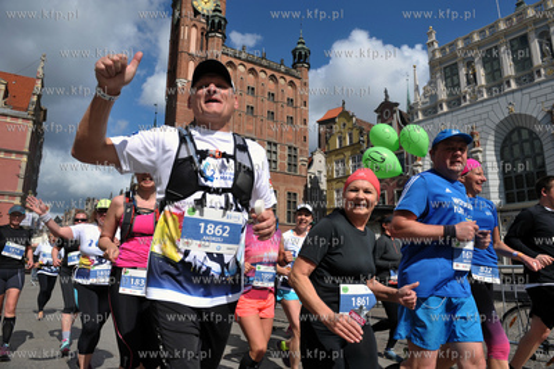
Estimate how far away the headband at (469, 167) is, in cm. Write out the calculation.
Endpoints: (461, 174), (481, 164)
Physical size ~ 13.9 cm
Size in pixels = sqrt((481 - 461)**2 + (174 - 164)**2) = 22 px
Focal length ~ 370 px
Depth = focal length * physical size / size in pixels = 370 * 13.9 / 22 = 233.8 cm
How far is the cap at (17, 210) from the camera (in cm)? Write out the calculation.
Endpoints: (8, 211), (25, 210)
Physical size ~ 21.2 cm
Size in pixels = sqrt((25 - 8)**2 + (211 - 210)**2) = 17 px
Depth = focal length * physical size / size in pixels = 370 * 21.2 / 17 = 461.4 cm
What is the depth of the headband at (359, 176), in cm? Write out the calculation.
Endpoints: (343, 185), (380, 185)
Physical size ~ 18.5 cm
Size in pixels = 380 - 343 = 37 px
Depth = focal length * physical size / size in pixels = 370 * 18.5 / 37 = 185.0 cm
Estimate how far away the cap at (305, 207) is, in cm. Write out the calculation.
Endpoints: (297, 206), (313, 209)
Physical size ~ 16.8 cm
Size in pixels = sqrt((313 - 297)**2 + (209 - 206)**2) = 16 px
Depth = focal length * physical size / size in pixels = 370 * 16.8 / 16 = 388.5 cm
